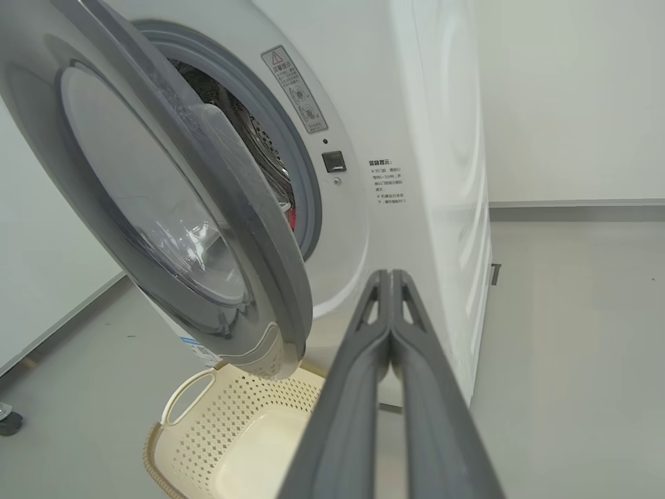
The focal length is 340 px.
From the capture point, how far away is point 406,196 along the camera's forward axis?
1.043 feet

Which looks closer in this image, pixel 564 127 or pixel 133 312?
pixel 564 127

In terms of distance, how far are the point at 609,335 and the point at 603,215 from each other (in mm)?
447

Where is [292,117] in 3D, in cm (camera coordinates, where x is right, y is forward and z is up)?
(-3.7, 33.9, 12.6)

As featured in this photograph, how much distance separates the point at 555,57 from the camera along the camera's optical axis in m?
0.642

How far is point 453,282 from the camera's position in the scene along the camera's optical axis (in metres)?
0.407

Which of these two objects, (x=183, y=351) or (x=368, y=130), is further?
(x=183, y=351)

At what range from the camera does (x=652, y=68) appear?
0.578m

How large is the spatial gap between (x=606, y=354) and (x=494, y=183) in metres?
0.486

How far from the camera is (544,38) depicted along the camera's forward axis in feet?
2.078

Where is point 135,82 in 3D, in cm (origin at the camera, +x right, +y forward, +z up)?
(-10.8, 20.5, 9.2)

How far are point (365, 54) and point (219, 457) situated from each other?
0.658 metres

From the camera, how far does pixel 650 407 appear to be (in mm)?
430

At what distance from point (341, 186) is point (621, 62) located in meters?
0.669

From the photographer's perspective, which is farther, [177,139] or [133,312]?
[133,312]

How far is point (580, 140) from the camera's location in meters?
0.702

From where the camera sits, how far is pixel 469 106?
49.5cm

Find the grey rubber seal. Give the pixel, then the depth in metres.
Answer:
(311,201), 0.389 metres
